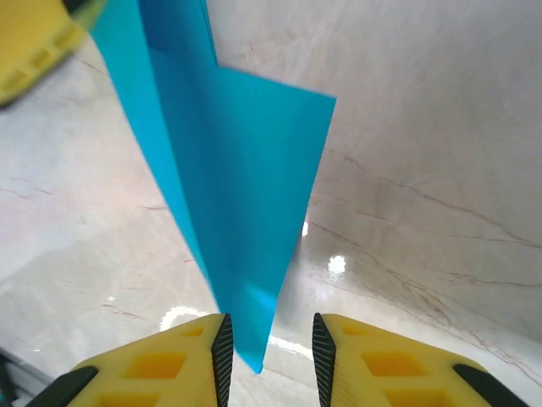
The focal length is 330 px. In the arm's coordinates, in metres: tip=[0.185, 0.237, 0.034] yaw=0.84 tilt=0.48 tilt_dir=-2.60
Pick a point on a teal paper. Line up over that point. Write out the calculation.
Teal paper: at (232, 140)
Spot straight below the gripper: (306, 284)
Gap right in the picture ≈ -0.026 m
Gap up in the picture ≈ 0.049 m
Picture right, in the arm's axes = (cos(yaw), sin(yaw)) = (cos(0.84), sin(0.84)) = (0.667, 0.745)
Picture up, in the arm's axes = (-sin(yaw), cos(yaw)) = (-0.745, 0.667)
Move = gap right · picture right + gap up · picture up = -0.026 · (0.667, 0.745) + 0.049 · (-0.745, 0.667) = (-0.054, 0.013) m
Goal = tip + move = (0.185, 0.237) + (-0.054, 0.013) = (0.131, 0.250) m
Length of the move = √((-0.054)² + 0.013²) = 0.056 m
Lined up to begin with (within 0.02 m)? 0.056 ≥ 0.02, so no
